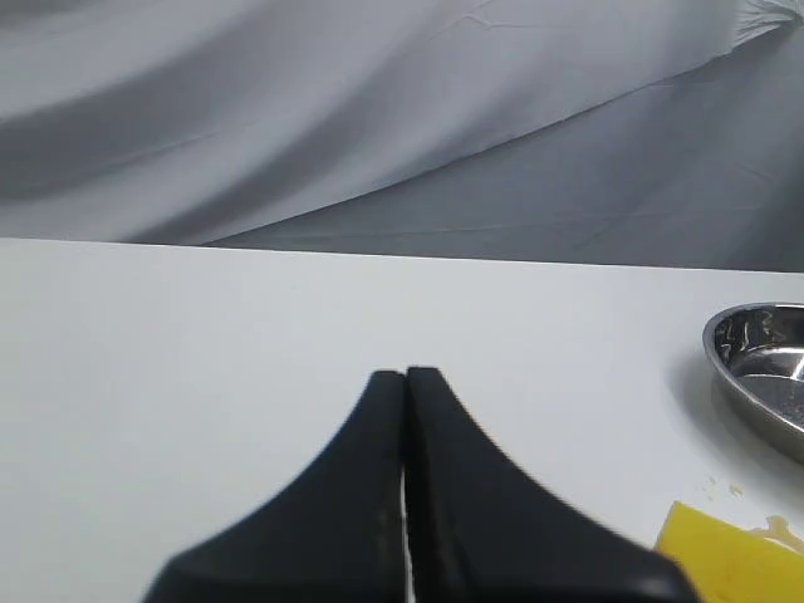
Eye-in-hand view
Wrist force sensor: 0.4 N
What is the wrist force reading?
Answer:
0.4 N
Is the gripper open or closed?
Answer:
Closed, or very nearly
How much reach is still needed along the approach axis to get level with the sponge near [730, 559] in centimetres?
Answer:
10.7 cm.
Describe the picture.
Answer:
A dark gripper is over a white table with a shiny metal bowl and a yellow object at the right, in front of a grey fabric backdrop.
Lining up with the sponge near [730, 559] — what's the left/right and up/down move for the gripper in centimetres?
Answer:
14.0 cm right / 13.7 cm down.
